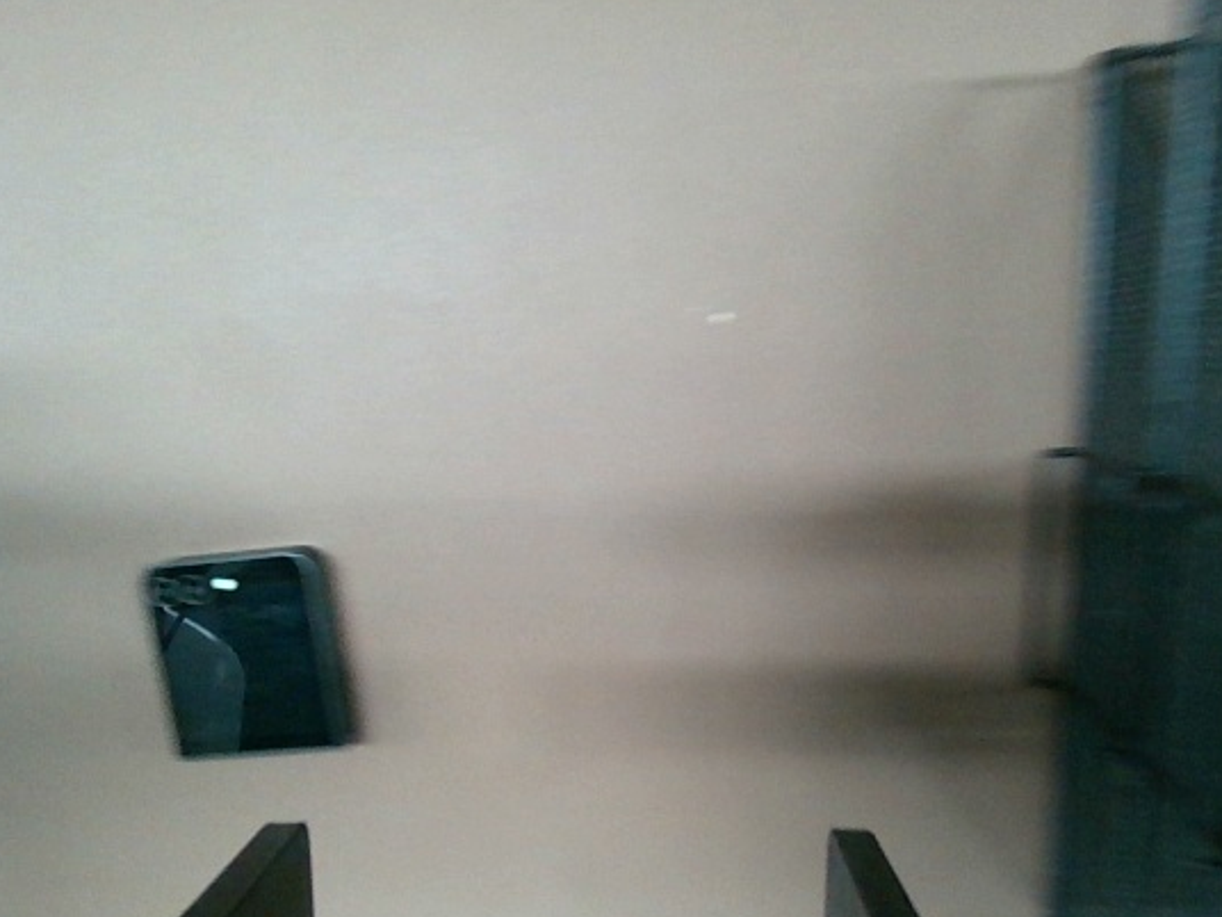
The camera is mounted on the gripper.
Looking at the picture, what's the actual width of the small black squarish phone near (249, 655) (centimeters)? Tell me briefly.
Somewhere near 7.7 cm.
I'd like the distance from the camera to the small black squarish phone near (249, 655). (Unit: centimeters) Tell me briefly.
About 35.5 cm from the camera.
